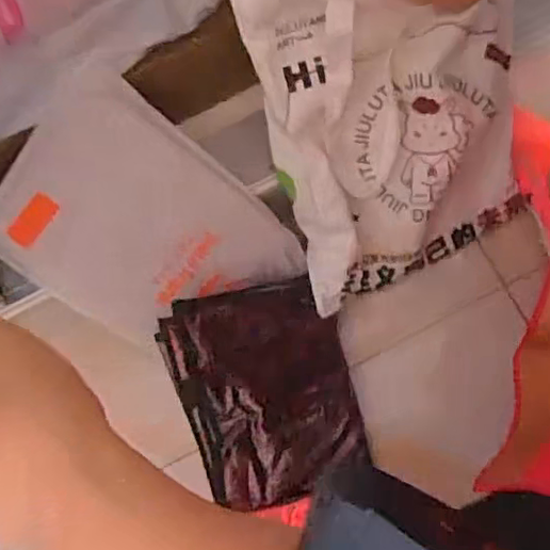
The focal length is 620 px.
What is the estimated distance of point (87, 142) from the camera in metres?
0.64

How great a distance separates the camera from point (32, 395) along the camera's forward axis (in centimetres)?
22.5

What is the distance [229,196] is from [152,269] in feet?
0.36

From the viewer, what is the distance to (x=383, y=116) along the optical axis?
2.174 ft

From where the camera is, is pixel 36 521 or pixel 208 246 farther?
pixel 208 246

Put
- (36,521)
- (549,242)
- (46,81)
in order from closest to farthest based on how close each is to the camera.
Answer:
(36,521), (46,81), (549,242)

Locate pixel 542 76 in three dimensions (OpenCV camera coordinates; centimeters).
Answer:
(35.0, -25.7, 79.9)

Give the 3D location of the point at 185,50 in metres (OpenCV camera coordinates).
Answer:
(-0.085, -0.224, 0.672)

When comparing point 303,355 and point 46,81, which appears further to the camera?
point 303,355

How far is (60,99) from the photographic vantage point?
621 millimetres

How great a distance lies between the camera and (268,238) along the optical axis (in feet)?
2.31

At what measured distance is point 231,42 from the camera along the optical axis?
68.7 centimetres

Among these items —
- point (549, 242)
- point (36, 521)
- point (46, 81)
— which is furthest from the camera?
point (549, 242)

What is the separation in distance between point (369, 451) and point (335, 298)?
18.1 centimetres

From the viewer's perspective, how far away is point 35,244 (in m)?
0.65

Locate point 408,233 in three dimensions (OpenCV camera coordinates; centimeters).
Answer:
(15.5, -4.5, 70.3)

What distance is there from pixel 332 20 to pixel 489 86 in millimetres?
183

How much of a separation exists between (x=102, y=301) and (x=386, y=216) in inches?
12.65

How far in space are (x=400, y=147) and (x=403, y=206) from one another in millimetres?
63

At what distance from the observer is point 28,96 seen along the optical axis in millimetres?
609

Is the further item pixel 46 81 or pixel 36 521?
pixel 46 81

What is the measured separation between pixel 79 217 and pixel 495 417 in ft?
1.73

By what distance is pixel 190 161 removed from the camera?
2.176 feet
